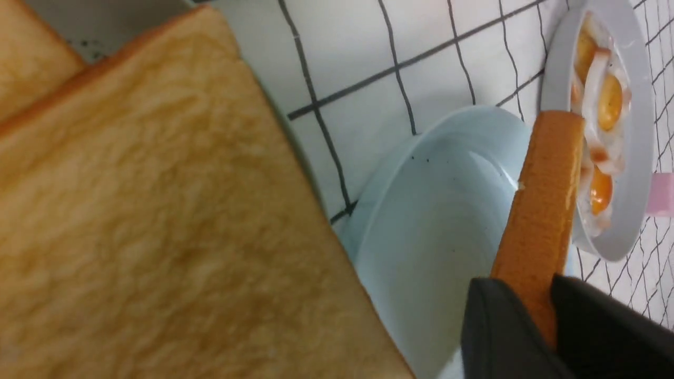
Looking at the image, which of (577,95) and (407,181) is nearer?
(407,181)

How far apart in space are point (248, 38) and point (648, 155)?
0.38 meters

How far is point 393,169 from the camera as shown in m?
0.17

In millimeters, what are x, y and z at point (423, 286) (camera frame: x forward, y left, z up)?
(202, -35, -39)

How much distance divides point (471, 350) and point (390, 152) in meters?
0.10

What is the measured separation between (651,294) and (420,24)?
1.406 feet

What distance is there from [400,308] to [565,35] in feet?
0.68

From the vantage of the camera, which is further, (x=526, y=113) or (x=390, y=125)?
(x=526, y=113)

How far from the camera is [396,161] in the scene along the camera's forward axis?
0.18m

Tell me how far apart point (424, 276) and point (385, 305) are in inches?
1.10

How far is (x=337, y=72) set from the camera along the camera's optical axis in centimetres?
17.3

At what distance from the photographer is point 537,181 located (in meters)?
0.15

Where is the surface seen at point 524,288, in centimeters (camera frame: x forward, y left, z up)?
(11.7, -4.5, -2.3)

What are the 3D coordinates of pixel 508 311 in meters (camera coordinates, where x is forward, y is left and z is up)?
(0.094, -0.033, -0.023)

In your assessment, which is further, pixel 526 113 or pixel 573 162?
pixel 526 113

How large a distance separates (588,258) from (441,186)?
0.673ft

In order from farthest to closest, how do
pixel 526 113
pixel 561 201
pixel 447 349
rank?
1. pixel 526 113
2. pixel 447 349
3. pixel 561 201

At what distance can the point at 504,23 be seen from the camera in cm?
26.0

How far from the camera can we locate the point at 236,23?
0.14 metres

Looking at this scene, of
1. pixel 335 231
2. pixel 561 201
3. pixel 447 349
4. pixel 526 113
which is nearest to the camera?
pixel 561 201

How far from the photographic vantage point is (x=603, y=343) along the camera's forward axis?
0.305 feet

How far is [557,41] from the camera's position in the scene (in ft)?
0.95

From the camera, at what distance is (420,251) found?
0.20 meters
